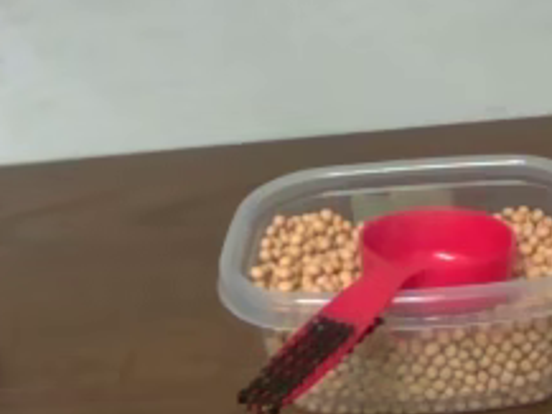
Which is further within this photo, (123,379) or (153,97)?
(153,97)

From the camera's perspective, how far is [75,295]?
474mm

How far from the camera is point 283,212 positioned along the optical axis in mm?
386

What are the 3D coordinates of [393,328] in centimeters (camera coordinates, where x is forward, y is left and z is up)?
(29.4, -4.3, -4.4)

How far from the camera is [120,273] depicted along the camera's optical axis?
19.26 inches

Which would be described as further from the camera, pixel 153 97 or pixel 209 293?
pixel 153 97

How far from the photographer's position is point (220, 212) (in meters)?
0.54

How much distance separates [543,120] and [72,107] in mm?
344

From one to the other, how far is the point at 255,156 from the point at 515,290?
340mm

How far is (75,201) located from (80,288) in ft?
0.38

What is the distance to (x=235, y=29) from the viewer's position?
23.44 inches

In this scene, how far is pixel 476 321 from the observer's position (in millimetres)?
290

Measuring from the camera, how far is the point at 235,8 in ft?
1.93

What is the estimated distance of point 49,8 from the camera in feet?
1.97

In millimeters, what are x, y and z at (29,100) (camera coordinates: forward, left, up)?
(633, 174, 75)

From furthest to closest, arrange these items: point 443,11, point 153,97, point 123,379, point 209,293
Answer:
point 153,97 > point 443,11 > point 209,293 > point 123,379

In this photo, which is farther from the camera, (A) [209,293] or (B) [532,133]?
(B) [532,133]

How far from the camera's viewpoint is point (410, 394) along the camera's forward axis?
1.079 ft

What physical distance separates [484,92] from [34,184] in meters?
0.33

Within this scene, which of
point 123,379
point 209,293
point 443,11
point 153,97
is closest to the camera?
point 123,379

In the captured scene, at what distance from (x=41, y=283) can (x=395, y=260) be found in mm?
240

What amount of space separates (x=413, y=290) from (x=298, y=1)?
338mm

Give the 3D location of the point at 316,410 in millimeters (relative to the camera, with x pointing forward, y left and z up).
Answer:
(349, -18, -87)
